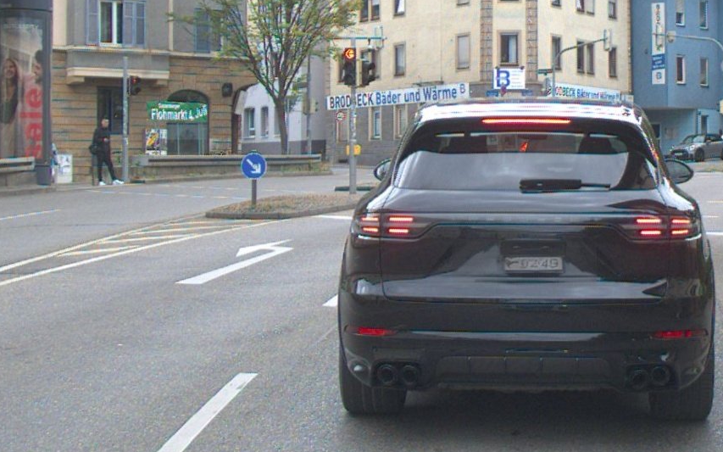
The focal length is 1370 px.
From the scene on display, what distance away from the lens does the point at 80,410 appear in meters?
7.70

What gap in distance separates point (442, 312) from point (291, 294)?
5897mm

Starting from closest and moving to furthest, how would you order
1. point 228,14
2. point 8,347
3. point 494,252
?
point 494,252
point 8,347
point 228,14

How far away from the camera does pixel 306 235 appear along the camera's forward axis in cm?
1892

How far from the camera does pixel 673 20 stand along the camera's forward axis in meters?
77.4

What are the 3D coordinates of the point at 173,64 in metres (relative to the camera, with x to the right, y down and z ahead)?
(-7.78, -6.38, 57.71)

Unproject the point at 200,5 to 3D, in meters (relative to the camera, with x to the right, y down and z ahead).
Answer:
(-6.78, -8.86, 58.33)

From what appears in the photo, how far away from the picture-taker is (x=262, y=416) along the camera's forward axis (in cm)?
738

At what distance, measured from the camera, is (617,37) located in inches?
3029

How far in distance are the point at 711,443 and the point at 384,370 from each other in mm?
1665

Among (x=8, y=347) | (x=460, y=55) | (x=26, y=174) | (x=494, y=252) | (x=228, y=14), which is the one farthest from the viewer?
(x=460, y=55)

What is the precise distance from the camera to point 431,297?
657cm

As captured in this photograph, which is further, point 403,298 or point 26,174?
point 26,174

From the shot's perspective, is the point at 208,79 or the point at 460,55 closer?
the point at 208,79

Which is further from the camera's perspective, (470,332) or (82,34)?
(82,34)

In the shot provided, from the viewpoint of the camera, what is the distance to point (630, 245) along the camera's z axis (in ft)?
21.3

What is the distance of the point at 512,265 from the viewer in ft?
21.3

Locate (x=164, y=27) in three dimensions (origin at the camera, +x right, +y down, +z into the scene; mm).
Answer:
(-7974, -7728, 56584)

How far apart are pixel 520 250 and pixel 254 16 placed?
54084mm

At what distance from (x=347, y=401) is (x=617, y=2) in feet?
237

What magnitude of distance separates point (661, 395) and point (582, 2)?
68.9 m

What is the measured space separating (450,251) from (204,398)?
6.59 feet

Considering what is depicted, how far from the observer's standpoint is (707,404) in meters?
7.04
